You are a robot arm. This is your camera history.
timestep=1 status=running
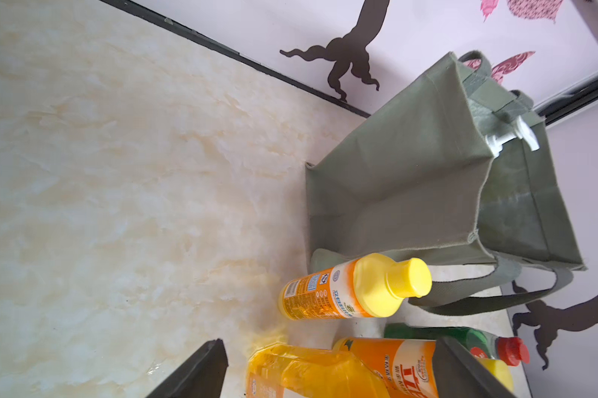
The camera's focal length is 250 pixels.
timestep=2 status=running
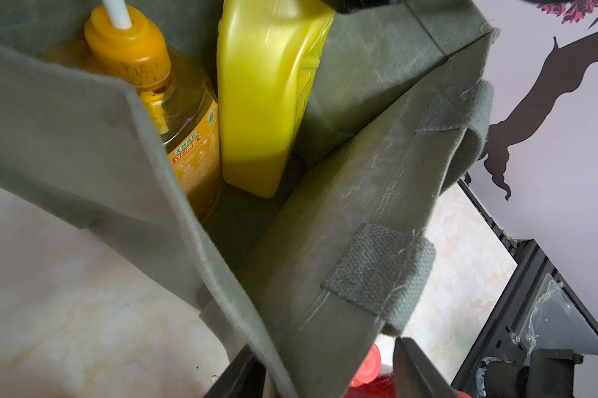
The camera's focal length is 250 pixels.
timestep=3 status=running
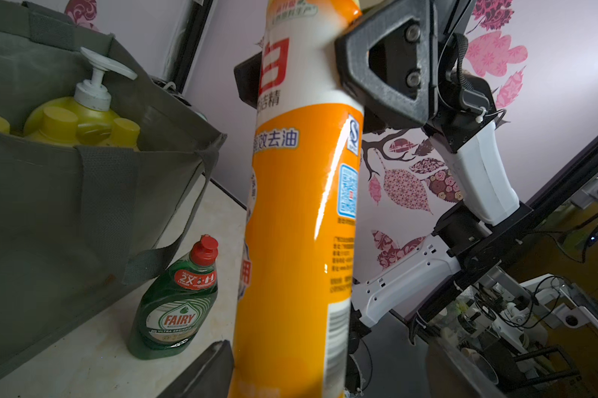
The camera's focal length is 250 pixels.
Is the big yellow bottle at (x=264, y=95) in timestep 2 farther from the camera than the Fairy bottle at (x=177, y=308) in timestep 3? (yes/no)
no
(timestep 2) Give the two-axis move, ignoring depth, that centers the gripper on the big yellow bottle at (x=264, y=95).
4.9 cm left; 7.6 cm up
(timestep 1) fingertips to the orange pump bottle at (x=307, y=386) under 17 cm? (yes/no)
yes
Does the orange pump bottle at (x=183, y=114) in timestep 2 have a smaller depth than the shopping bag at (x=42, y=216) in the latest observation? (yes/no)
yes
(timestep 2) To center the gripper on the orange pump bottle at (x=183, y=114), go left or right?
left
